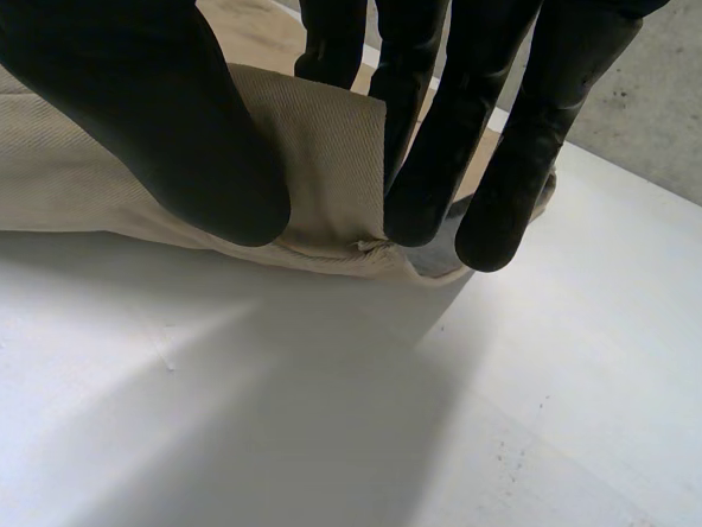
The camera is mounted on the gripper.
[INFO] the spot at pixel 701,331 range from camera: 11 inches
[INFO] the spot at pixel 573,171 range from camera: 21 inches
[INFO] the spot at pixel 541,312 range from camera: 10 inches
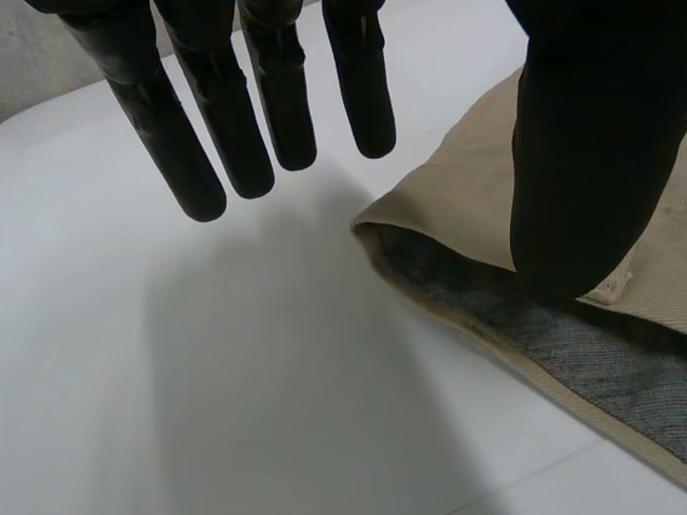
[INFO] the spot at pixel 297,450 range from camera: 5 inches
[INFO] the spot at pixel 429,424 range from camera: 5 inches
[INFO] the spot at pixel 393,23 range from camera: 16 inches
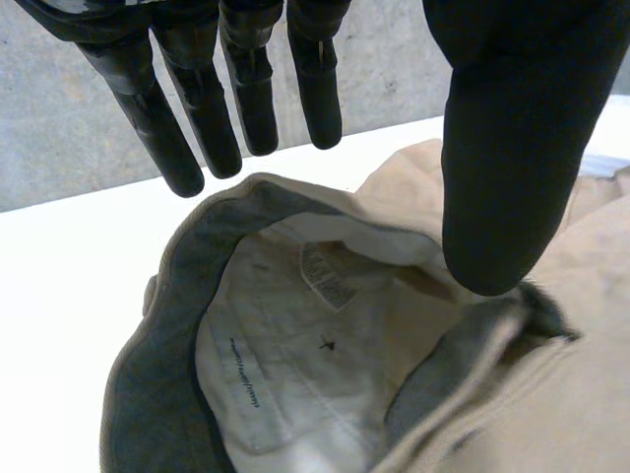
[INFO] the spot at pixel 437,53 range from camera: 29 inches
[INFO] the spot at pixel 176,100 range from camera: 24 inches
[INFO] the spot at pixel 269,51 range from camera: 25 inches
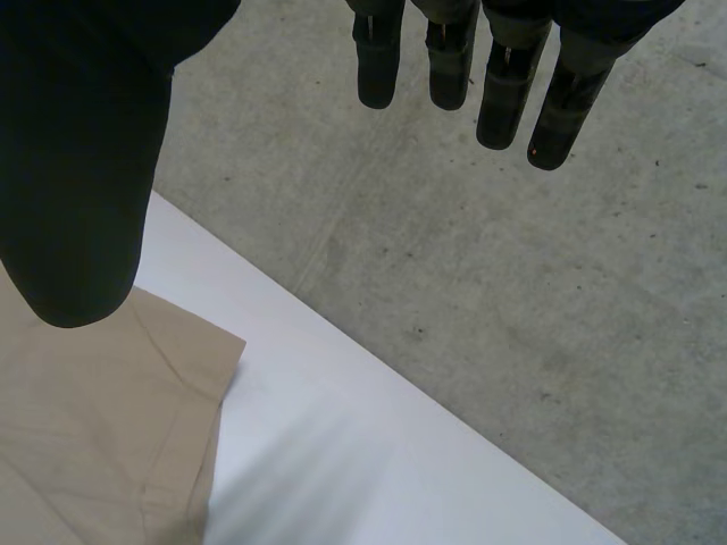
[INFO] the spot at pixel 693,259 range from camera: 22 inches
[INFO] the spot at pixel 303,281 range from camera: 30 inches
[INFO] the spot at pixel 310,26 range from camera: 28 inches
